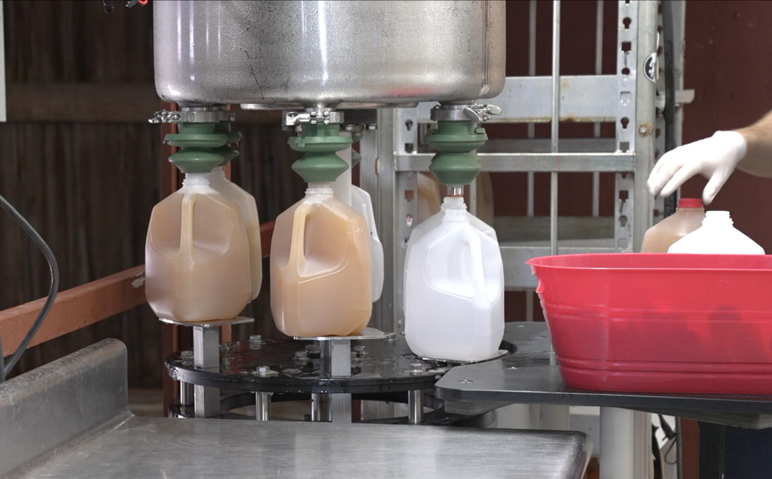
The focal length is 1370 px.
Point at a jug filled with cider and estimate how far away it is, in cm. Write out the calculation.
Position in the image: (321, 267)
Opposite edges: (319, 184), (321, 335)
Span in the image = sqrt((321 - 319)**2 + (335 - 184)**2) = 151 px
Actual span ~ 23.3 cm
Distance = focal length * actual span / span in the image = 1370 * 23.3 / 151 = 211.4 cm
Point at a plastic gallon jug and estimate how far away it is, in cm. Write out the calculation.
Position in the image: (454, 291)
Opposite edges: (454, 208), (454, 359)
Span in the image = 359 - 208 = 151 px
Actual span ~ 24.1 cm
Distance = focal length * actual span / span in the image = 1370 * 24.1 / 151 = 218.7 cm
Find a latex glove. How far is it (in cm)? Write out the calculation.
Position in the image: (699, 161)
Opposite edges: (648, 184), (747, 145)
Span in the image = sqrt((747 - 648)**2 + (184 - 145)**2) = 106 px
Actual span ~ 19.8 cm
Distance = focal length * actual span / span in the image = 1370 * 19.8 / 106 = 255.9 cm
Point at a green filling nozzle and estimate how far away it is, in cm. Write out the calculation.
Position in the image: (456, 151)
Opposite edges: (454, 184), (458, 121)
Span in the image = sqrt((458 - 454)**2 + (184 - 121)**2) = 63 px
Actual span ~ 10.2 cm
Distance = focal length * actual span / span in the image = 1370 * 10.2 / 63 = 221.8 cm
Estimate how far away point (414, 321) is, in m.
2.220
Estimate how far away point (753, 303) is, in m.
1.898
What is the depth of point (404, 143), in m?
2.898
